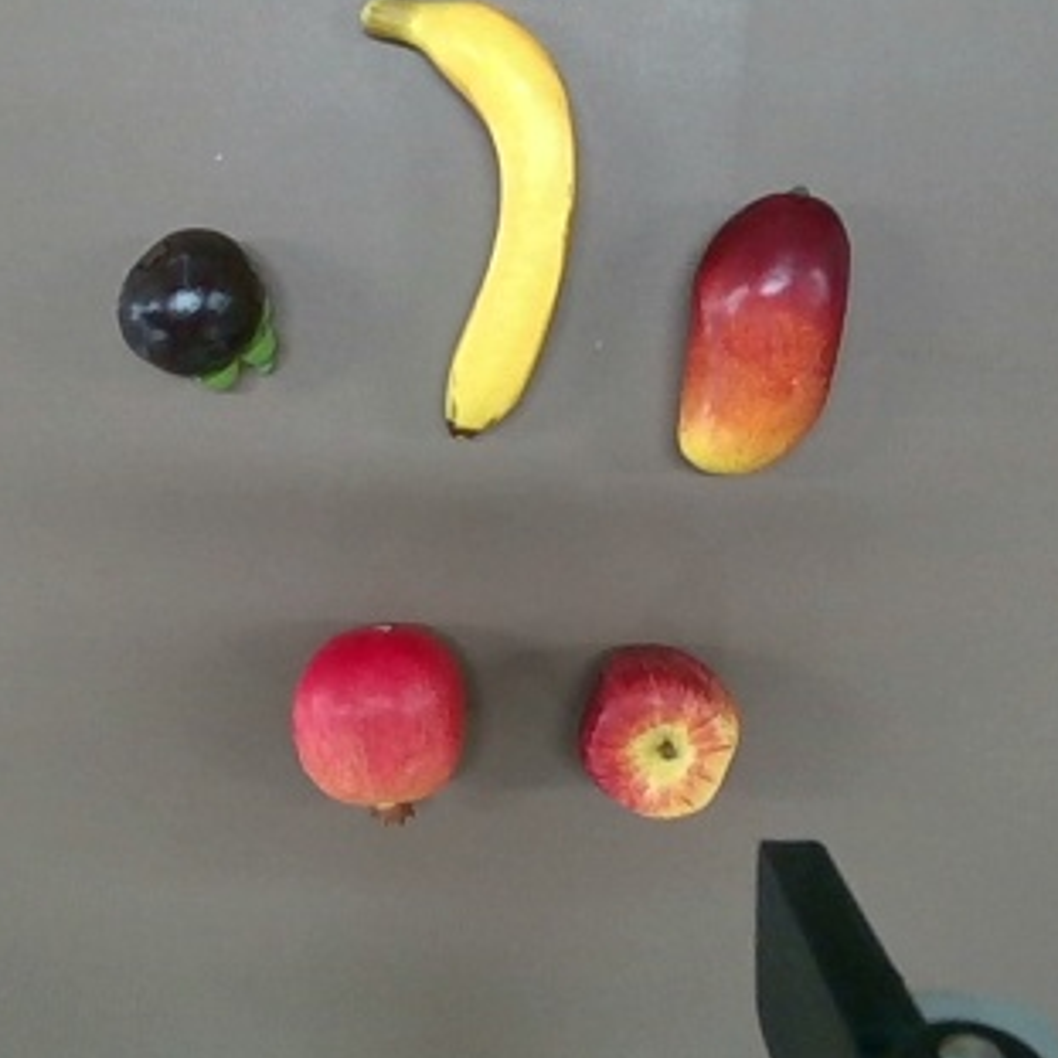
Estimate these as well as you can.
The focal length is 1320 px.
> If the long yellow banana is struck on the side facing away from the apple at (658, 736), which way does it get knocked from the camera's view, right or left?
Right
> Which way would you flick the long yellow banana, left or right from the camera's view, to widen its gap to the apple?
Left
